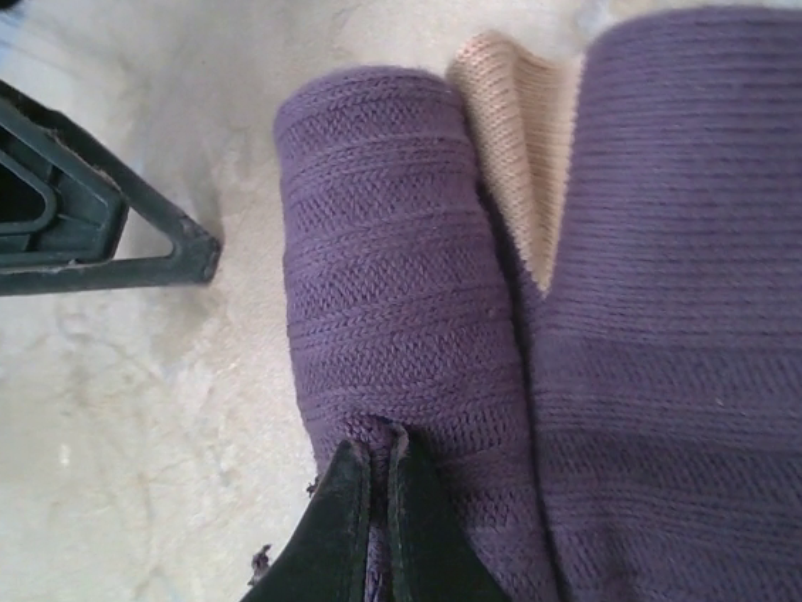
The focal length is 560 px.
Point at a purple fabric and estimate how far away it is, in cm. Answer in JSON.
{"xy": [402, 337], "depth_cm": 8.4}
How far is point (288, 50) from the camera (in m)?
0.190
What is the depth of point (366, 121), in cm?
8.9
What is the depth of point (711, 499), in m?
0.073
